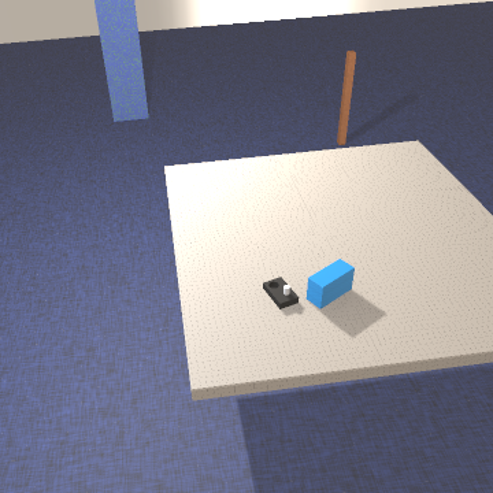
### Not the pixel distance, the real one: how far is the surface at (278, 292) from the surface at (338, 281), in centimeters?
Approx. 11.5 centimeters.

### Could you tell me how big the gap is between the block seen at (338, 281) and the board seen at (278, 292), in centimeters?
Approx. 1.9 centimeters.

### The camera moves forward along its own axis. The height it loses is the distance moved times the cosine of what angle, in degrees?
Approx. 53 degrees.

